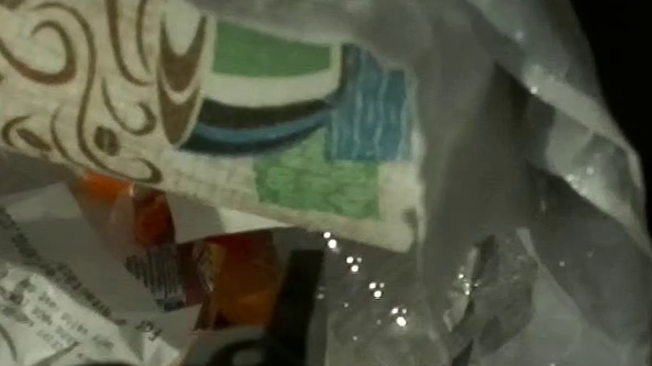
**camera to the patterned cup at column 119, row 54 distance pls
A. 0.112 m
B. 0.165 m
C. 0.242 m
D. 0.076 m**
B

**Find the distance between the spot at column 330, row 280 and the camera.
A. 0.168 m
B. 0.251 m
C. 0.075 m
D. 0.113 m**
B

**What's the straight distance from the spot at column 62, row 121 over to the bin at column 584, row 165?
A. 0.472 m
B. 0.225 m
C. 0.991 m
D. 0.107 m**
D

**In this picture, how far from the camera is the bin at column 584, row 165?
A. 0.587 m
B. 0.295 m
C. 0.148 m**
C

**How far off is the spot at column 341, row 232 from whoever took this picture?
A. 0.107 m
B. 0.063 m
C. 0.183 m
D. 0.037 m**
C

**Please tell me the depth of the spot at column 77, row 334 as seen from the camera.
A. 0.390 m
B. 0.210 m**
B

